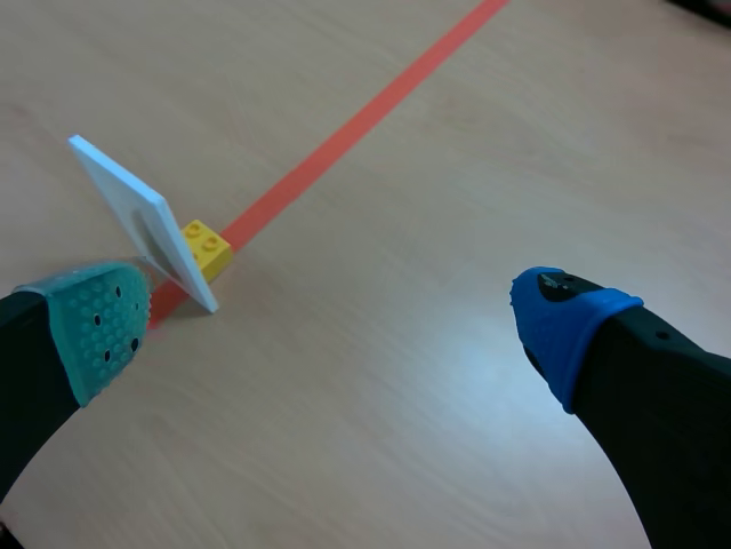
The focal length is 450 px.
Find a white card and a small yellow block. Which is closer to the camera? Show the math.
White card: at (143, 212), depth ≈ 22.0 cm
Small yellow block: at (211, 251), depth ≈ 29.7 cm
Depths: 22.0 < 29.7
Closer to the camera: white card
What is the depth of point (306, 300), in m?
0.303
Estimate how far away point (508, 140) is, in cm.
38.2
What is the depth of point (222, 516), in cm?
24.4
